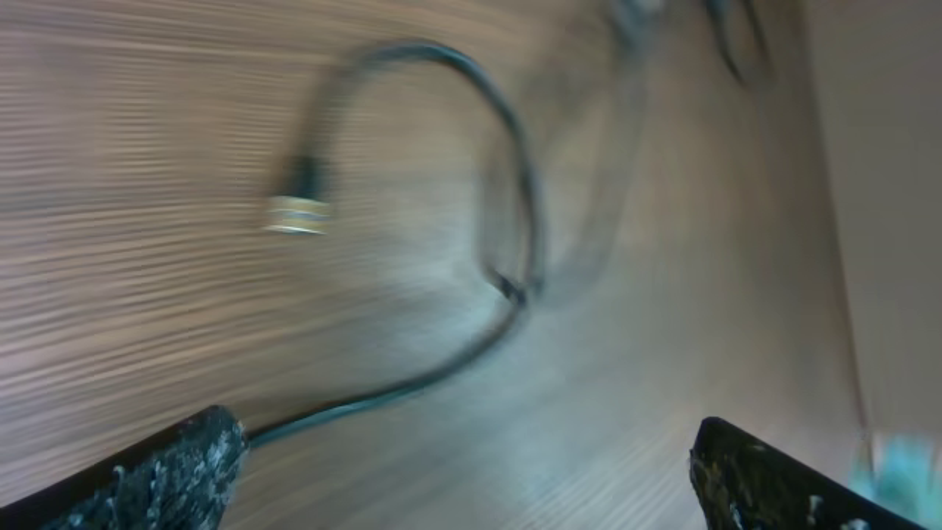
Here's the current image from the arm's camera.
How far in front of the tool tip does the small plug sit along the tool axis, ignoring sideways offset?
a: 68 millimetres
b: 106 millimetres
Answer: b
For the fingers to point straight at the small plug, how much horizontal and vertical travel is needed?
a: 67 millimetres to the left; 9 millimetres up
b: 67 millimetres to the right; 9 millimetres up
Answer: a
